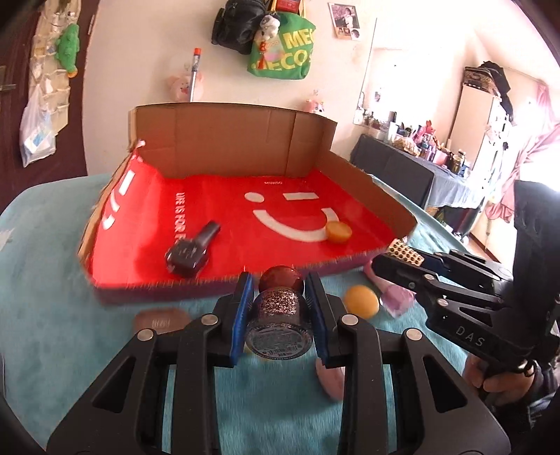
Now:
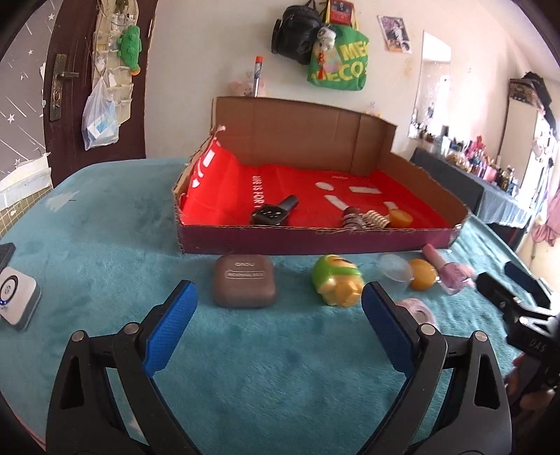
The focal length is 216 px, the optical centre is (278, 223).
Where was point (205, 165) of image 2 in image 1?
[122, 192]
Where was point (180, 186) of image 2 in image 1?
[86, 242]
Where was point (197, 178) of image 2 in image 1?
[112, 214]
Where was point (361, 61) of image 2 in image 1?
[306, 48]
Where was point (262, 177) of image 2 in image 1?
[186, 194]
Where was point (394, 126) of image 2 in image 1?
[335, 122]
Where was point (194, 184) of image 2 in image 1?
[107, 225]
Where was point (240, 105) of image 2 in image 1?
[162, 114]
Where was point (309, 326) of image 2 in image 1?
[234, 381]
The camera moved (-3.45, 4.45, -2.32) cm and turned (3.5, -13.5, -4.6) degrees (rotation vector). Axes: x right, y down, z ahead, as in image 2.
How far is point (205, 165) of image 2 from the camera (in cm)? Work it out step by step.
Same point in image 1: (122, 192)
Lens distortion: too large to triangulate
Depth ≈ 28.8 cm
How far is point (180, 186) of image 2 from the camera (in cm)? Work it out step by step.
Same point in image 1: (86, 242)
Lens distortion: too large to triangulate
Depth ≈ 17.4 cm
